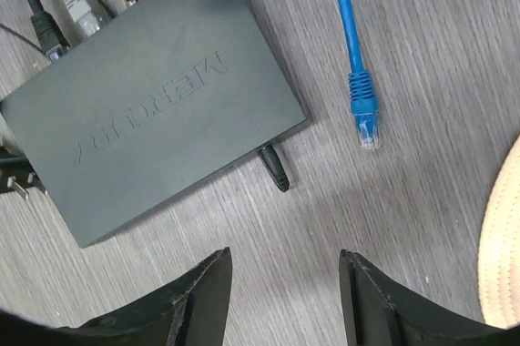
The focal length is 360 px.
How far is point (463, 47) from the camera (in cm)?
19.6
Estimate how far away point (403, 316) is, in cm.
8.0
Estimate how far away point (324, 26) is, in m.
0.205
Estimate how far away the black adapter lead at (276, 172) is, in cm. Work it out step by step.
Physical size ≈ 2.9 cm
Endpoints: (264, 147), (286, 191)
Size in pixels = √((286 - 264)² + (191 - 147)²) = 49 px
Depth = focal length · physical size / size in pixels = 360 · 2.9 / 49 = 21.3 cm
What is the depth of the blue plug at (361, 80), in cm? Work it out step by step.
Physical size ≈ 6.9 cm
Endpoints: (354, 19), (369, 150)
Size in pixels = √((369 - 354)² + (150 - 19)²) = 132 px
Depth = focal length · physical size / size in pixels = 360 · 6.9 / 132 = 18.8 cm
